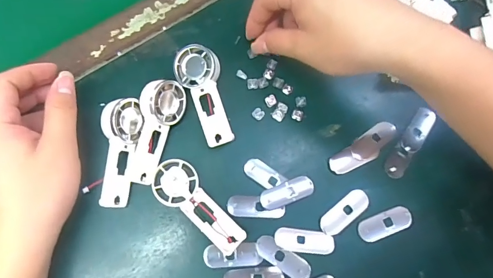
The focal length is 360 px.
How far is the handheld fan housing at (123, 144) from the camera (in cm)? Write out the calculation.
Endpoints: (122, 98), (120, 207)
Physical span ≈ 9.5 cm
Span in pixels = √((122 - 120)² + (207 - 98)²) = 109 px
Depth = focal length · physical span / span in pixels = 360 · 9.5 / 109 = 31.4 cm
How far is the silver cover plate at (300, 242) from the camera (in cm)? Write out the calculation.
Endpoints: (274, 237), (334, 245)
Physical span ≈ 5.3 cm
Span in pixels = √((334 - 274)² + (245 - 237)²) = 61 px
Depth = focal length · physical span / span in pixels = 360 · 5.3 / 61 = 31.3 cm
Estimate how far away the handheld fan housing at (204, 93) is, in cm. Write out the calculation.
Endpoints: (189, 45), (222, 144)
Physical span ≈ 9.8 cm
Span in pixels = √((222 - 189)² + (144 - 45)²) = 104 px
Depth = focal length · physical span / span in pixels = 360 · 9.8 / 104 = 33.9 cm
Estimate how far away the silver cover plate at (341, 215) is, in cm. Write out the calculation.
Endpoints: (323, 231), (366, 194)
Physical span ≈ 5.1 cm
Span in pixels = √((366 - 323)² + (231 - 194)²) = 57 px
Depth = focal length · physical span / span in pixels = 360 · 5.1 / 57 = 32.2 cm
